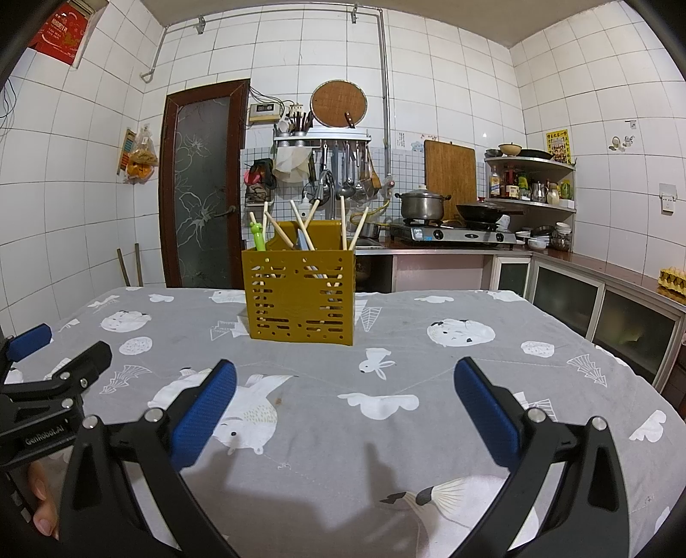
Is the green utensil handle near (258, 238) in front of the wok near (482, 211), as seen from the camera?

Yes

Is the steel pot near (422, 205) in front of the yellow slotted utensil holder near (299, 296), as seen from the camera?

No

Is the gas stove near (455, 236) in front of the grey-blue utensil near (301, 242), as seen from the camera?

No

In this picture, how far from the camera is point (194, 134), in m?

Approximately 1.375 m.

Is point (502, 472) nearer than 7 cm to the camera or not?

No

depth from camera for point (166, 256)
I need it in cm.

About 155.3 cm.

